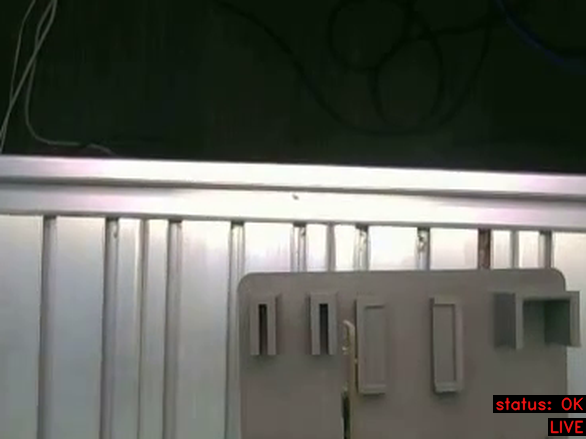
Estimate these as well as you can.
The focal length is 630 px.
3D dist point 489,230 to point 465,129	906 mm
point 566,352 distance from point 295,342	173 mm
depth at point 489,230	408 mm
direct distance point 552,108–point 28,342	1150 mm
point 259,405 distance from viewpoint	387 mm
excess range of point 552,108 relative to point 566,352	880 mm
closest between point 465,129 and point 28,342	point 28,342
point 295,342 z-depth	390 mm
